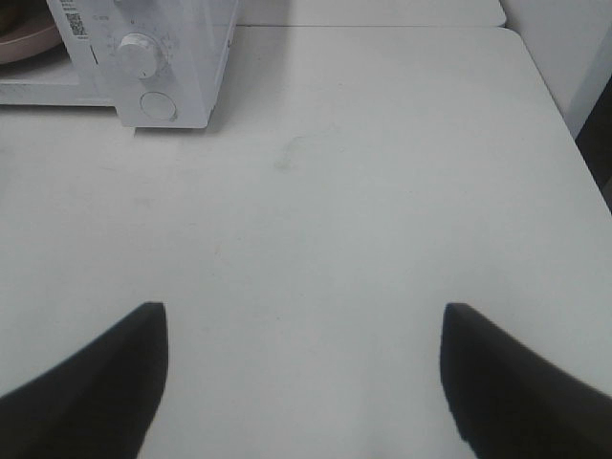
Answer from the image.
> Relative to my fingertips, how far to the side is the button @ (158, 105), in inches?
6 inches to the left
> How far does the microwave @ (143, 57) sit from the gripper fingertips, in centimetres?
about 39 centimetres
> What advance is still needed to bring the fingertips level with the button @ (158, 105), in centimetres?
about 40 centimetres
